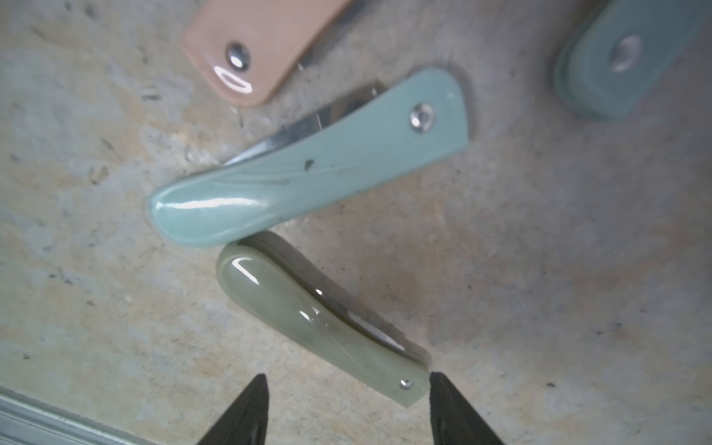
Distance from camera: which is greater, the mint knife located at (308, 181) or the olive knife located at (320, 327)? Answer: olive knife
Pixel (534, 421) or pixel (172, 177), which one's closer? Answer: pixel (172, 177)
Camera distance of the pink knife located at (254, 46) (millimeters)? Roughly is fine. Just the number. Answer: 60
